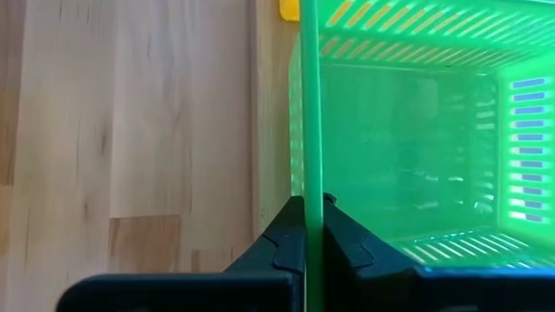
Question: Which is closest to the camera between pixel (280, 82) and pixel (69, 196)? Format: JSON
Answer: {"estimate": "pixel (69, 196)"}

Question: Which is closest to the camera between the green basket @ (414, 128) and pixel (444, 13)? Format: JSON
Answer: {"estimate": "pixel (444, 13)"}

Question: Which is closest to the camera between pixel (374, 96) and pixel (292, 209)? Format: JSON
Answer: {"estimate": "pixel (292, 209)"}

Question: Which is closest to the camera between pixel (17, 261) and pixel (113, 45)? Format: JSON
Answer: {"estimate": "pixel (17, 261)"}

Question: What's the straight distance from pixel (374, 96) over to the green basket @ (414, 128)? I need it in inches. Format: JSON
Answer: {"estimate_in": 1.4}

